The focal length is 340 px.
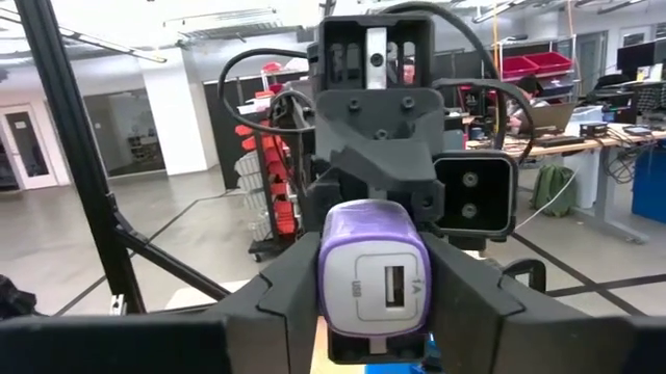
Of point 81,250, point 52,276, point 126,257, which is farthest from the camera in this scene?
point 81,250

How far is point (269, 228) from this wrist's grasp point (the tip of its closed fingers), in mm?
2836

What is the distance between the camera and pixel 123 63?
15.856 feet

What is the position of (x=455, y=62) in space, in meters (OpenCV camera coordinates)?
(1.666, -1.739, 4.597)

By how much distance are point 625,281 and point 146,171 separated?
5.82m

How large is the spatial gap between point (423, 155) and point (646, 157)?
344.7cm

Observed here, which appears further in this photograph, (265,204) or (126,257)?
(265,204)

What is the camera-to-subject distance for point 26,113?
4.83 m

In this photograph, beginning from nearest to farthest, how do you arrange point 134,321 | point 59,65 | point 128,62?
point 134,321
point 59,65
point 128,62

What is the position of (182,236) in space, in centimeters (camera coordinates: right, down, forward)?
(-157.0, 49.0, 347.6)

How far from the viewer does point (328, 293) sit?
8.5cm

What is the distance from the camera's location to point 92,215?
0.57 meters

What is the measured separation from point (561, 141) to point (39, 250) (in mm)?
4919

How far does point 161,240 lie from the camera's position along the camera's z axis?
3.42 m

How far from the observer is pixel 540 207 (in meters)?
3.06

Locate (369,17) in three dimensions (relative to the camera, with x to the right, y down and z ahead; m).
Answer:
(0.017, -0.083, 0.162)

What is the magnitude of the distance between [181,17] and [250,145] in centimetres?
259.5

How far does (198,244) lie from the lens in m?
3.20

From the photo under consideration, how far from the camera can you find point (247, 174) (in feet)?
9.07

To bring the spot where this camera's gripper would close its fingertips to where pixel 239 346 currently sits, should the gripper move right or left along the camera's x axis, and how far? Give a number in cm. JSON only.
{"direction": "left", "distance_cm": 2.1}

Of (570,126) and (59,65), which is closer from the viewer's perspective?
(59,65)

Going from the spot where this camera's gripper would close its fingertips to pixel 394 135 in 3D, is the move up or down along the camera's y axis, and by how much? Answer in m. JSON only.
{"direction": "up", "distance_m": 0.044}

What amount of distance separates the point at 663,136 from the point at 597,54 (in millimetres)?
3323

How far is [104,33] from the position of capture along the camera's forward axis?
4.16 metres

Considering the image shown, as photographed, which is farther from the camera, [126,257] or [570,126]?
[570,126]

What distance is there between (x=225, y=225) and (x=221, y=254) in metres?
0.74

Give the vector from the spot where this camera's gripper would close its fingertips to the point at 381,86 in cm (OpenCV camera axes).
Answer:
(1.3, -7.0, 5.9)
